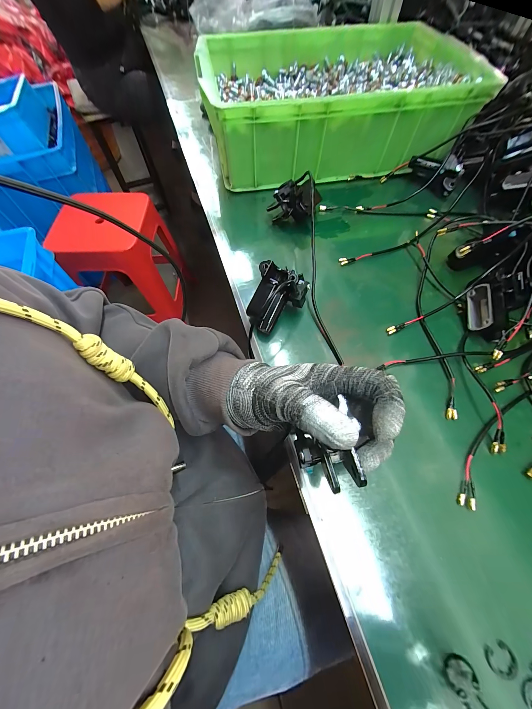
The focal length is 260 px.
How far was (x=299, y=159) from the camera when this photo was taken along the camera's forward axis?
1.411ft

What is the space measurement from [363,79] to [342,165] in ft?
0.540

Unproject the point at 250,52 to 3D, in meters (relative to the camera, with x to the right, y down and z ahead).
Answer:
(-0.028, -0.555, 0.471)

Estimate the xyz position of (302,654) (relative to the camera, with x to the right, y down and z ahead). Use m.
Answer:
(0.043, 0.359, 0.307)

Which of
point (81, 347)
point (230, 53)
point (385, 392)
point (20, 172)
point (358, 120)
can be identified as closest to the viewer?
point (385, 392)

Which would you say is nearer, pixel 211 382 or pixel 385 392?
pixel 385 392

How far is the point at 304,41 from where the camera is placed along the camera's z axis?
18.27 inches

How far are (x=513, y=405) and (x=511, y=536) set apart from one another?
0.119 metres

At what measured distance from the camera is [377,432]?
169 millimetres

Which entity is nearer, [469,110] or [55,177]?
[469,110]

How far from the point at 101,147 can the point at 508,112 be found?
6.230 ft

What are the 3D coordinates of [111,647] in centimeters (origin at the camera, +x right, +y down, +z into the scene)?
(-6.3, 11.9, 10.4)

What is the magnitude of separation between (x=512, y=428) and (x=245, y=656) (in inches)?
14.95

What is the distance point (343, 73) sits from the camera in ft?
1.625

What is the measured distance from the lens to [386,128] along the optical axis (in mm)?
384

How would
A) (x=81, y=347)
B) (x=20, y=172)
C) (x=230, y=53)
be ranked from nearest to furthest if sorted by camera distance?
(x=81, y=347)
(x=230, y=53)
(x=20, y=172)

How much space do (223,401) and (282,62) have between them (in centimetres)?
68.6

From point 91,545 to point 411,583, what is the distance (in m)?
0.227

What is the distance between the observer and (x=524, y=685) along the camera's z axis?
172 mm

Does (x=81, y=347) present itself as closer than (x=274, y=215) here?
Yes

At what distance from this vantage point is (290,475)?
3.034 ft

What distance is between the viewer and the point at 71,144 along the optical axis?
1006 millimetres

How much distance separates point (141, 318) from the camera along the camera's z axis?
31.2 cm
